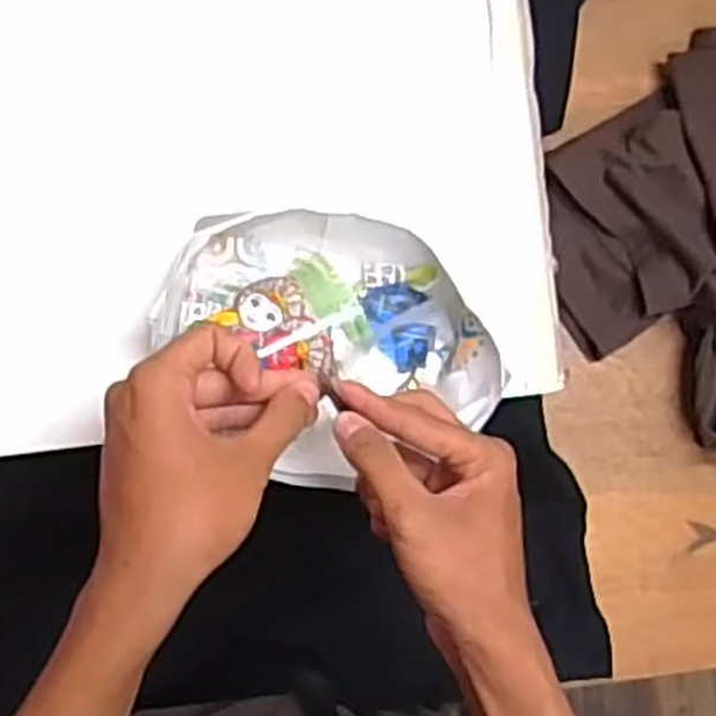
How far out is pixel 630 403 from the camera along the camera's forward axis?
0.803 metres

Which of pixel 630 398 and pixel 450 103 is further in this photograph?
pixel 630 398

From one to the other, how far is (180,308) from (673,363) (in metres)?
0.435

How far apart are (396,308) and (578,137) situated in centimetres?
29.9

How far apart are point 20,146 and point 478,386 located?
31.8 cm

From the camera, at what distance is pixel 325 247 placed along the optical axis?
0.579m

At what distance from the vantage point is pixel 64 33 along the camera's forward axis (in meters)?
0.590

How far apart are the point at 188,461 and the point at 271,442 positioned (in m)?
0.049

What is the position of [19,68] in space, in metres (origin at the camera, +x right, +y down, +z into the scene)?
(-0.211, -0.178, 0.581)

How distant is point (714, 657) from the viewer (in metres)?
0.786

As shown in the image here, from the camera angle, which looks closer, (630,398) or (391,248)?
(391,248)

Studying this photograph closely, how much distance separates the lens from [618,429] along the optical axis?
80.0 cm

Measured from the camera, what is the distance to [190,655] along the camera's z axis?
714mm

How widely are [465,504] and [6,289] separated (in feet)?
1.047

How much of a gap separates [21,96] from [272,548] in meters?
0.380

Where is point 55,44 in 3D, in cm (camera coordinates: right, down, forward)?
(-19.0, -19.3, 58.8)

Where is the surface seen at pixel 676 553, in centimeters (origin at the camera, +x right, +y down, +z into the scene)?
(25.9, 16.3, 78.5)

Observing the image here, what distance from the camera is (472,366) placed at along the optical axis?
568 millimetres

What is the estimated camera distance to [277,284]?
0.563 metres

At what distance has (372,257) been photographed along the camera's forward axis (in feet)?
1.893
